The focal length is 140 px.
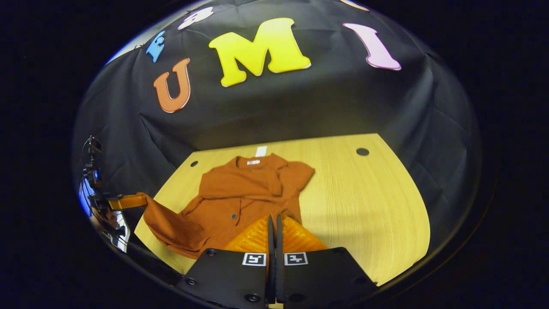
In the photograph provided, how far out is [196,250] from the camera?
241mm

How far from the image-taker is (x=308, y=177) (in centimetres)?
41.9

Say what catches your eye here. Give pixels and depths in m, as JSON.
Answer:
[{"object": "garment", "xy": [244, 189], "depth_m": 0.422}, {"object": "table", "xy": [365, 201], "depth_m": 0.297}]

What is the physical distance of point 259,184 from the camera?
0.427 m

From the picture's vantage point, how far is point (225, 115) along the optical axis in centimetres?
56.6

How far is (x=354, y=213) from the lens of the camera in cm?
28.1

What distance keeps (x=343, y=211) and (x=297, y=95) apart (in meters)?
0.462

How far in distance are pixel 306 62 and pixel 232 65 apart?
280 mm

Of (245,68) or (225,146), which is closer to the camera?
(245,68)

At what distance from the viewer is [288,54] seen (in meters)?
0.346

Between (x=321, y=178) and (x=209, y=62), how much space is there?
2.242 ft

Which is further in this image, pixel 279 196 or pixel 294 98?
pixel 294 98

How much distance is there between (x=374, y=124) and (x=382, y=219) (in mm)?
474

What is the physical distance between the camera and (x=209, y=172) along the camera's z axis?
54.5 cm

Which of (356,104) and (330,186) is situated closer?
(330,186)

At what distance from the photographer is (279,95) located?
1.542ft

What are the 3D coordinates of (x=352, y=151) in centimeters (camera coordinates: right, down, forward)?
(30.9, -3.0, 48.4)

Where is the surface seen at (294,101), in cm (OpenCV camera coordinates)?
(7.4, -24.8, 48.0)
